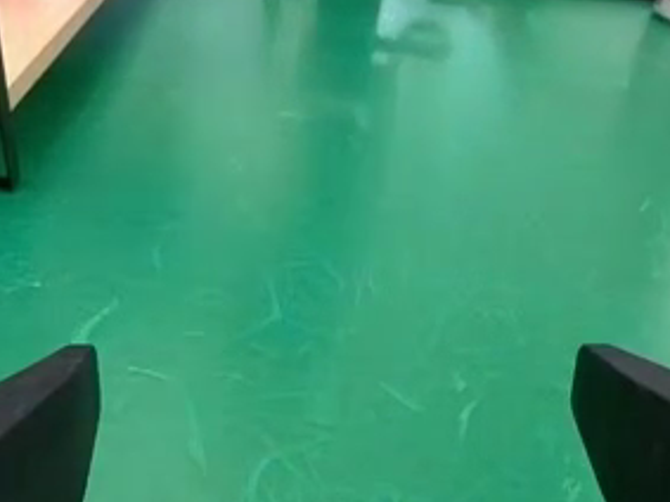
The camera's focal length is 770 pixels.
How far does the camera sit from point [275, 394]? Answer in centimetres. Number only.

27.5

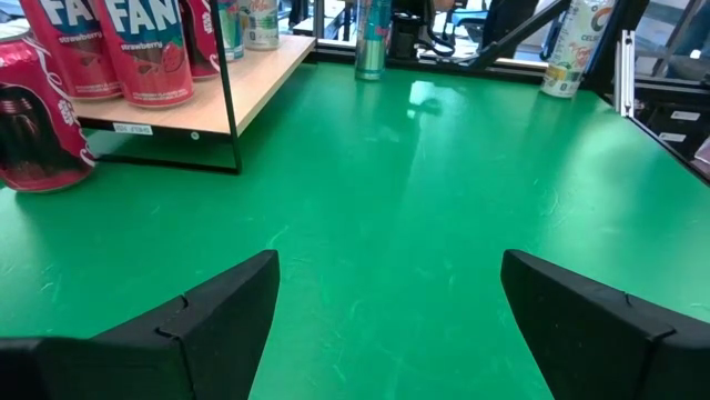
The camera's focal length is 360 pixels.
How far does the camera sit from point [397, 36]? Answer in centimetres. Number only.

67.0

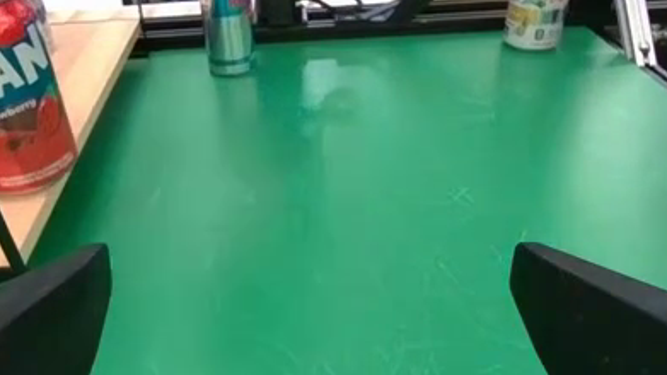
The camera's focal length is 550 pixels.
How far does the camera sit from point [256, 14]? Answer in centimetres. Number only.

66.9

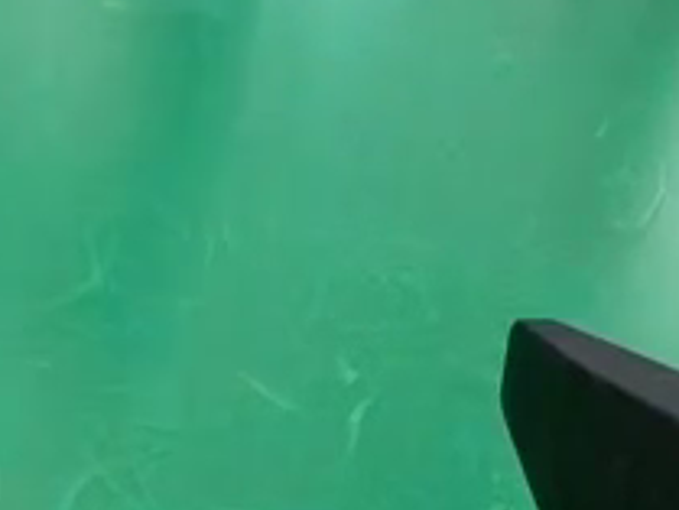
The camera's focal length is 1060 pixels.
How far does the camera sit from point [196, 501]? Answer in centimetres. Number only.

25.3

